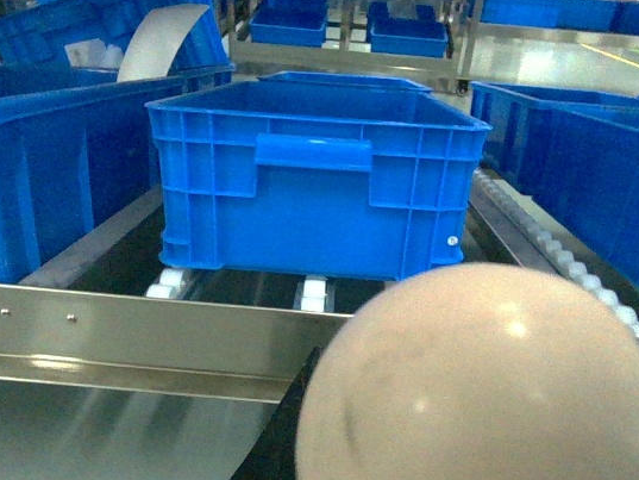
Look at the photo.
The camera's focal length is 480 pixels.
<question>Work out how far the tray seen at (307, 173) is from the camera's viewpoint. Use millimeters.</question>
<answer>Maybe 443 millimeters.</answer>
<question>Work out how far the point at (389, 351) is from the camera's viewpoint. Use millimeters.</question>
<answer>Maybe 81 millimeters.</answer>
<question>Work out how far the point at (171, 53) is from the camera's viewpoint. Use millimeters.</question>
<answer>Maybe 753 millimeters.</answer>
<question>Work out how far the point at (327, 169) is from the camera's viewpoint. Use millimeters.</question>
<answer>Maybe 439 millimeters.</answer>
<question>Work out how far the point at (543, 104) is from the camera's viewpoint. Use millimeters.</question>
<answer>Maybe 786 millimeters.</answer>
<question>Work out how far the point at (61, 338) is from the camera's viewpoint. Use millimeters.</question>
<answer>Maybe 421 millimeters.</answer>
